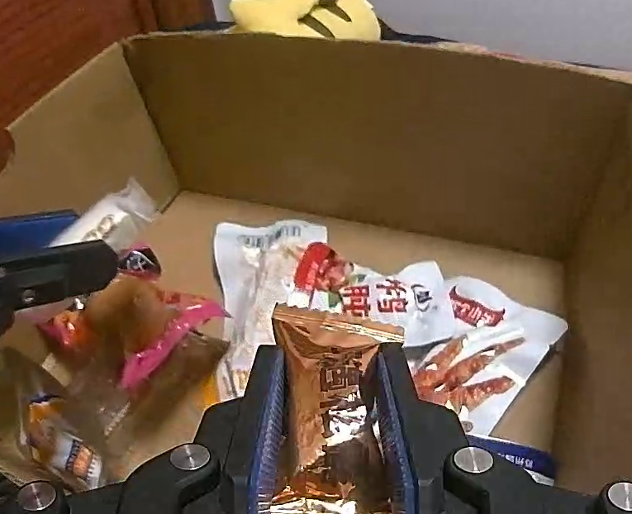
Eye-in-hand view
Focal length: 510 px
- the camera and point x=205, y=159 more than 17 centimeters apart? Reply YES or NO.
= YES
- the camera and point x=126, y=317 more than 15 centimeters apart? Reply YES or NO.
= YES
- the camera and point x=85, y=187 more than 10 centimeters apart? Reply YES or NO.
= YES
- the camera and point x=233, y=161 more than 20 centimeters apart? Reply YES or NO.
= YES
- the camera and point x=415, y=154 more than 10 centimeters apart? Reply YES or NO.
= YES
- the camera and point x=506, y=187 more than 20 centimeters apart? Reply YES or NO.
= YES
